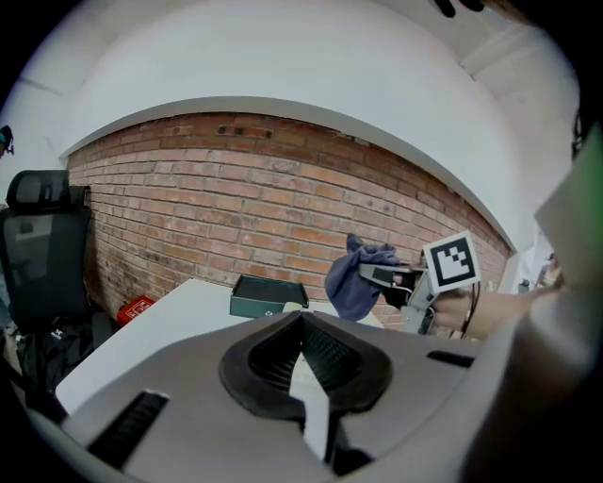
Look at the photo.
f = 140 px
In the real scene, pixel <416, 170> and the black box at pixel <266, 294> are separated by 85.2 cm, point to point.
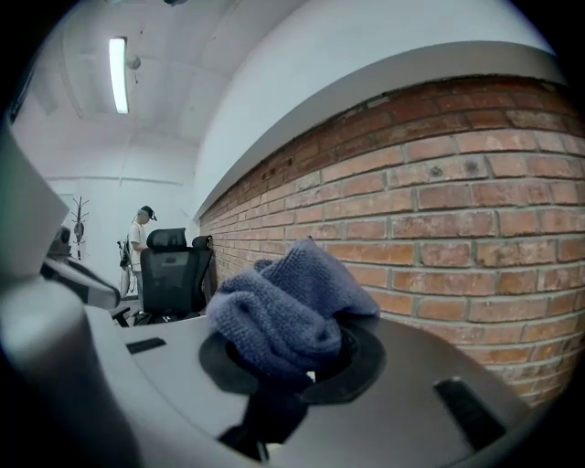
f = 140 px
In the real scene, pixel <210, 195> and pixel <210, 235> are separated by 61.9 cm, point to point.
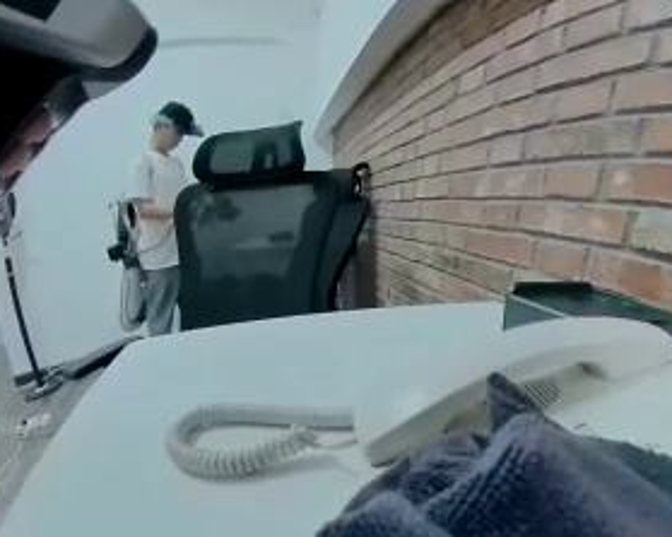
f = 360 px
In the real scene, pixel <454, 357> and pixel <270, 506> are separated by 12.8 cm, point to point.
